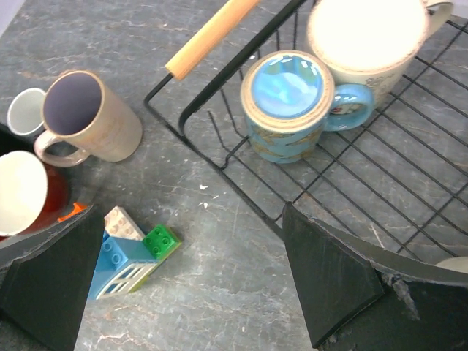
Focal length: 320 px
1. Trimming one side off the image so that the red mug at (23, 194) stays in, which side goes, the left or right?
right
2. Of the right or left border of the picture, which does the pink-beige mug at (72, 102) sit away from?
right
3. Would nudging the camera rightward bring the pink-beige mug at (72, 102) closer to the middle of the view?
no
